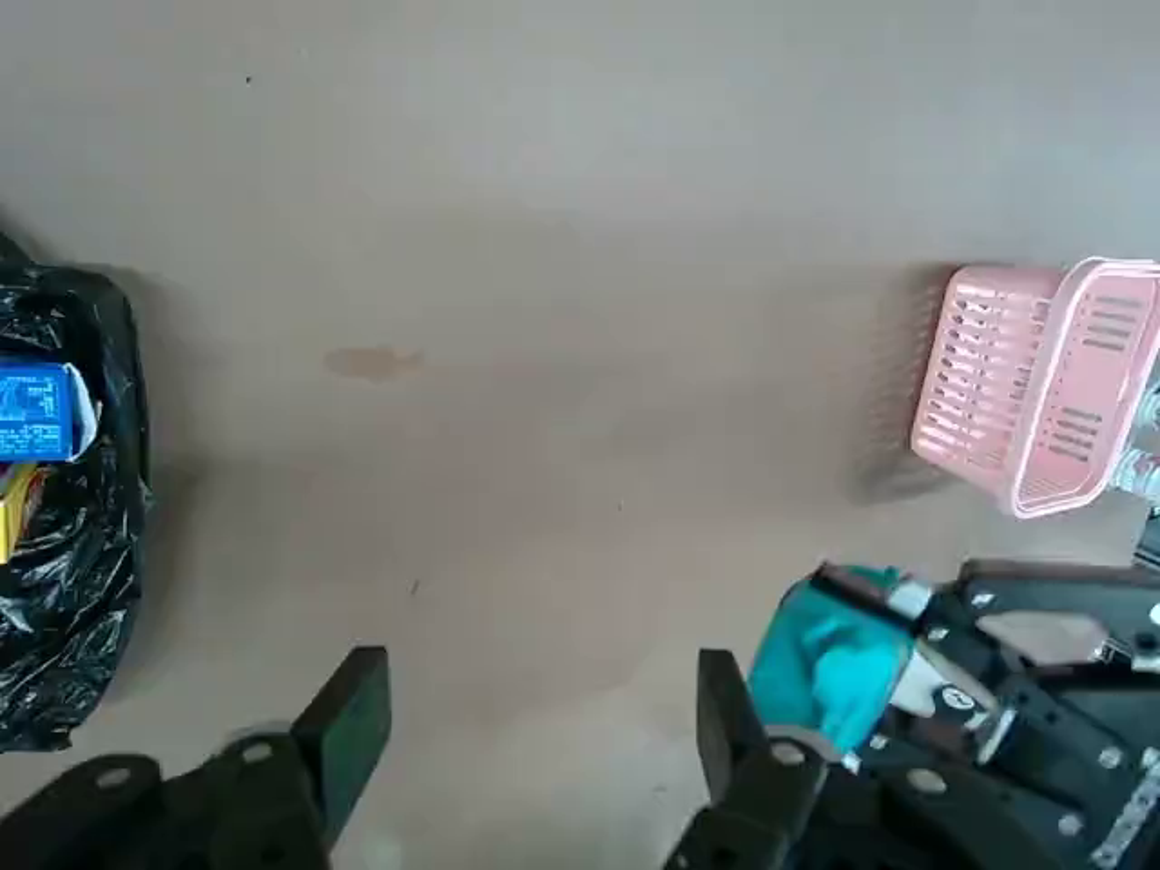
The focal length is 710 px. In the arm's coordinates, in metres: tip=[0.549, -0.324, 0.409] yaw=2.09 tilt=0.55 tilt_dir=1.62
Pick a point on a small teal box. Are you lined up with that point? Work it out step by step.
Small teal box: pixel (33, 388)
Spot straight below the gripper: (302, 338)
Gap right in the picture ≈ -0.149 m
Gap up in the picture ≈ -0.001 m
Picture right, in the arm's axes = (cos(yaw), sin(yaw)) = (cos(2.09), sin(2.09)) = (-0.496, 0.868)
Picture up, in the arm's axes = (-sin(yaw), cos(yaw)) = (-0.868, -0.496)
Move = gap right * picture right + gap up * picture up = -0.149 * (-0.496, 0.868) + (-0.001) * (-0.868, -0.496) = (0.075, -0.129) m
Goal = tip + move = (0.549, -0.324) + (0.075, -0.129) = (0.624, -0.453) m
Length of the move = sqrt(0.075^2 + (-0.129)^2) = 0.149 m
Lined up (within 0.02 m)? 0.149 >= 0.02, so no
